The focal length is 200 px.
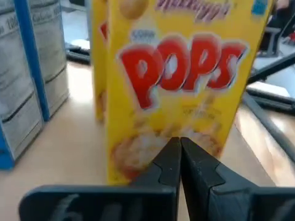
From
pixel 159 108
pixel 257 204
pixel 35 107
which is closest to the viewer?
pixel 257 204

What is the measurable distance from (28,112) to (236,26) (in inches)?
5.48

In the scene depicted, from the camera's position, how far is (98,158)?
0.153 meters

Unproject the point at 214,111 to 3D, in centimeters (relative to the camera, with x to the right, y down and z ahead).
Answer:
(3.7, 0.0, 10.7)

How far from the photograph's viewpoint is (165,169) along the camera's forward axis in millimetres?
68

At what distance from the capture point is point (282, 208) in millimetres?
34

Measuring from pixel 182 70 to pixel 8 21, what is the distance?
9.5 cm

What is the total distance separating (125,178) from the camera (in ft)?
0.426

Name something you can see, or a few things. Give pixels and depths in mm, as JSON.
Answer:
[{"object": "yellow box", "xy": [175, 68], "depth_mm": 97}]

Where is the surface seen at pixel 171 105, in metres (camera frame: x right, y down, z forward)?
(0.013, -0.002, 0.106)

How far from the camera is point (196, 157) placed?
7.8cm

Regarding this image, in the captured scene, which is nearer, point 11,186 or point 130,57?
point 130,57

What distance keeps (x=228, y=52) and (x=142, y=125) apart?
0.191ft

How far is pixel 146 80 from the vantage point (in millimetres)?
100

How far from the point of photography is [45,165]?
0.142 metres

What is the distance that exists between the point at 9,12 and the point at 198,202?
13.0 centimetres

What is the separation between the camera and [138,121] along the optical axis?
0.361 feet

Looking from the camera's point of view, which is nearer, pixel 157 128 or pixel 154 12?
pixel 154 12
